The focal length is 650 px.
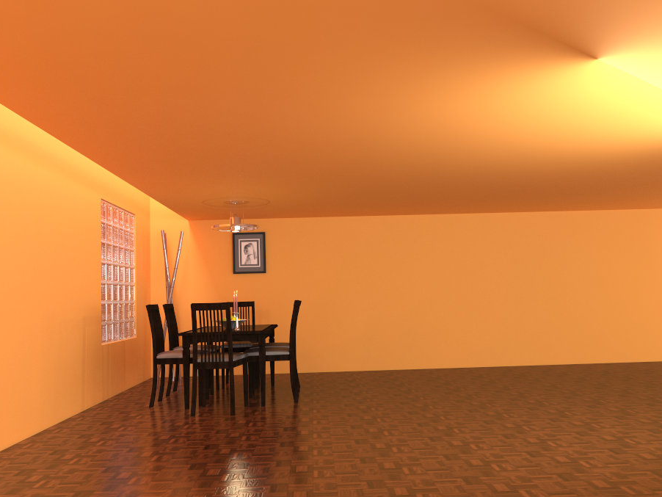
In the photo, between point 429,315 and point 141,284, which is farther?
point 429,315

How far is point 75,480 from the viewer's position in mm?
3010

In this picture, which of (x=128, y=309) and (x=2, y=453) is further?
(x=128, y=309)

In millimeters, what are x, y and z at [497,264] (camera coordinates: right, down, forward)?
(1863, 181, 7291)

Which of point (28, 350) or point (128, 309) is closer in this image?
point (28, 350)

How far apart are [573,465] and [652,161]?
8.42ft

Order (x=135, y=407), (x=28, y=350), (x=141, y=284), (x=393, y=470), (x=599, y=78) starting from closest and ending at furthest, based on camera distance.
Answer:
(x=599, y=78), (x=393, y=470), (x=28, y=350), (x=135, y=407), (x=141, y=284)

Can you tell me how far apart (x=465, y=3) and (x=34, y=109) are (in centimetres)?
204

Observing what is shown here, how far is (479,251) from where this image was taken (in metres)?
7.30

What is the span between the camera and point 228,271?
720cm

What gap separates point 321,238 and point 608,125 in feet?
13.3

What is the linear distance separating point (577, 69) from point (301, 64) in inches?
44.6

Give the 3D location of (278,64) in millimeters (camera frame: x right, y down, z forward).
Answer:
(-203, -710, 2523)

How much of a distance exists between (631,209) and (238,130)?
5527 mm

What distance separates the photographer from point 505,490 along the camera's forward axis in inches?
105

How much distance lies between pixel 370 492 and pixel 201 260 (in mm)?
4863

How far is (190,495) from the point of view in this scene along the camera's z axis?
2720 millimetres

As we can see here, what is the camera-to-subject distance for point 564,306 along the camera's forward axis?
286 inches

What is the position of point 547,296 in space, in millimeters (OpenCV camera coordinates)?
(2427, 534, 7278)

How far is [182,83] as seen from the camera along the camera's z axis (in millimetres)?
2702

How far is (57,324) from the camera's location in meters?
4.54

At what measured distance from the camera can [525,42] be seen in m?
2.37

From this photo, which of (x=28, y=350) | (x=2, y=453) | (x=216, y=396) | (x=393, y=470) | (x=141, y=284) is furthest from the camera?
(x=141, y=284)
